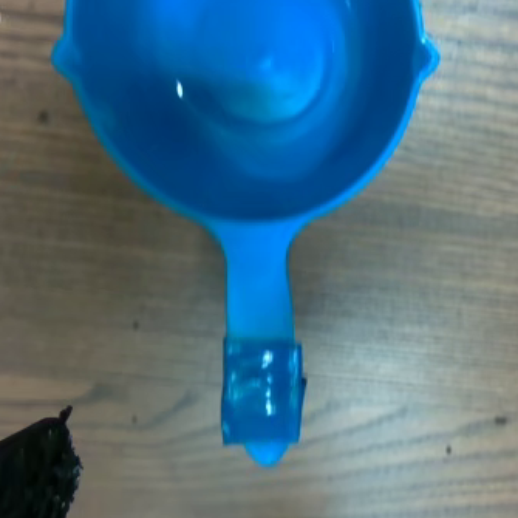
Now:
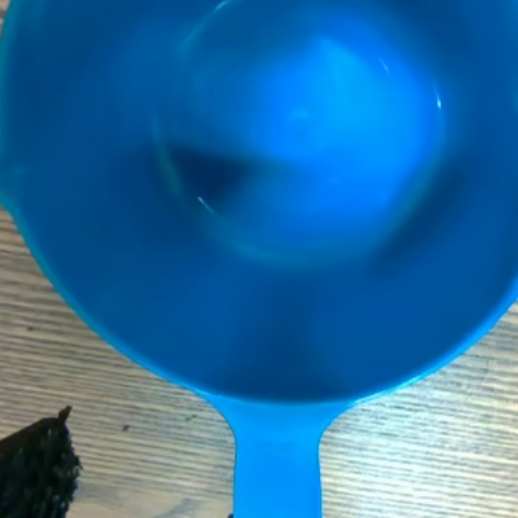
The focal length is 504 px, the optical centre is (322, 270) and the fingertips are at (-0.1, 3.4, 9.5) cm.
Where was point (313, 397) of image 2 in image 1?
[280, 218]
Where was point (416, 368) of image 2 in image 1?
[347, 186]
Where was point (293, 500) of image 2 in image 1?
[273, 313]
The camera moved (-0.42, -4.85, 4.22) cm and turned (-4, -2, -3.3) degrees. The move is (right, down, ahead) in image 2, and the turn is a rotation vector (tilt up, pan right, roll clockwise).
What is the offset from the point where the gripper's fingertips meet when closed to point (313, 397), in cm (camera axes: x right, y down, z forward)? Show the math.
Match in image 1: (280, 218)
Lens distortion: small
Corrected for the turn = (280, 218) rotated by (4, 2, 3.3) degrees = (301, 180)
Shift in y = 180 - 397 = -217 px
Pixels from centre = 180 - 270 = -90 px
Depth = (focal length · move down - pixels from centre · move ahead) / shift = (504 · (-4.85) - (-90) · 4.22) / (-217) = (-2444.4 - (-379.8)) / (-217) = -2064.6 / (-217) = 9.5 cm
Right of the camera = (x - centre x) · depth / focal length = (313 - 322) · 9.5 / 504 = -0.2 cm
Down from the camera = (y - centre y) · depth / focal length = (397 - 270) · 9.5 / 504 = 2.4 cm
From the fingertips = (right, down, depth) - fingertips = (-0.2, 2.4, 9.5) - (-0.1, 3.4, 9.5) = (-0.1, -1.0, 0.0) cm
Between the fingers? yes
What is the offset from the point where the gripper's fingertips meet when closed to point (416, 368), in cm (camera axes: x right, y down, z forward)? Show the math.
Match in image 1: (347, 186)
Lens distortion: small
Corrected for the turn = (347, 186) rotated by (4, 2, 3.3) degrees = (371, 151)
Shift in y = 151 - 368 = -217 px
Pixels from centre = 151 - 270 = -119 px
Depth = (focal length · move down - pixels from centre · move ahead) / shift = (504 · (-4.85) - (-119) · 4.22) / (-217) = (-2444.4 - (-502.18)) / (-217) = -1942.22 / (-217) = 9.0 cm
Right of the camera = (x - centre x) · depth / focal length = (416 - 322) · 9.0 / 504 = 1.7 cm
Down from the camera = (y - centre y) · depth / focal length = (368 - 270) · 9.0 / 504 = 1.8 cm
From the fingertips = (right, down, depth) - fingertips = (1.7, 1.8, 9.0) - (-0.1, 3.4, 9.5) = (1.8, -1.6, -0.5) cm
Between the fingers? maybe
